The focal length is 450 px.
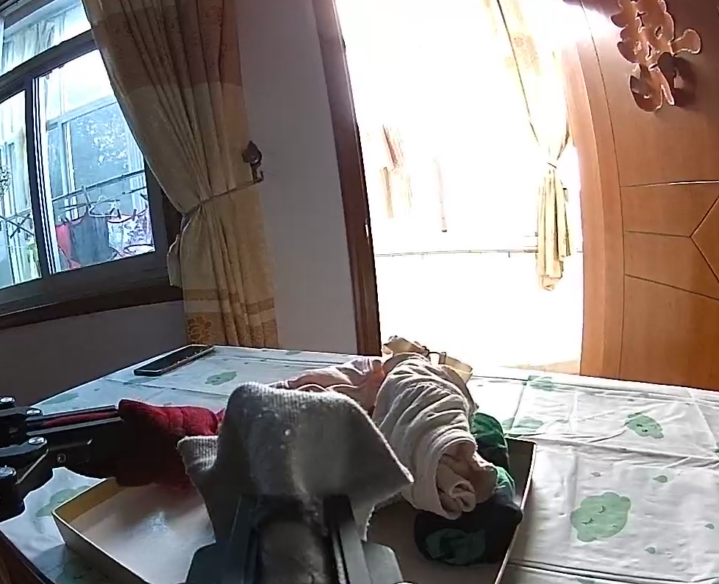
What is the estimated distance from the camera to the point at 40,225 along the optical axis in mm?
1426

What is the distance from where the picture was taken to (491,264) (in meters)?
2.826

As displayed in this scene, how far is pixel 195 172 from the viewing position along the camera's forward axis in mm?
1252

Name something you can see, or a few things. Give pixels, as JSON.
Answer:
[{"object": "window", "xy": [27, 195]}]

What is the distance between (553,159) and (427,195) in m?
0.889

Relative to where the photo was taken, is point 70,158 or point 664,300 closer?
point 664,300

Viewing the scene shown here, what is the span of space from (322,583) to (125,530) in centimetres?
26.7

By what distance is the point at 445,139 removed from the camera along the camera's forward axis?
8.798 feet

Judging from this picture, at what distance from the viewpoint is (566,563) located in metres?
0.217

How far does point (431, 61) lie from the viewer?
8.436 feet

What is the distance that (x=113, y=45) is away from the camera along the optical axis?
114.5 cm

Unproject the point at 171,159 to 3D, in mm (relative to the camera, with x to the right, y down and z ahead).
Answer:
(-539, -423, 1235)

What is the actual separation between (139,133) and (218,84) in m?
0.282

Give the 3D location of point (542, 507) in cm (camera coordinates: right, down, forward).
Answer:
(13.8, 14.5, 28.0)

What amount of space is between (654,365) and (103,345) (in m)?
1.644

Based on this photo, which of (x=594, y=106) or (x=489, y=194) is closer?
(x=594, y=106)

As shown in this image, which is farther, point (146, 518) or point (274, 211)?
point (274, 211)

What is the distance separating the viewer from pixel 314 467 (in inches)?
4.43
